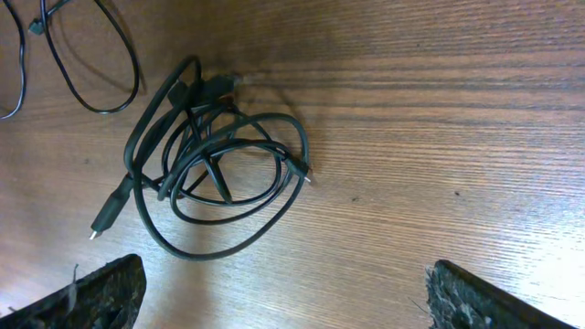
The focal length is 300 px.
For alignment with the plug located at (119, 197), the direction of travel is left.
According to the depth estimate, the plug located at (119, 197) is 6.4 in from the camera.
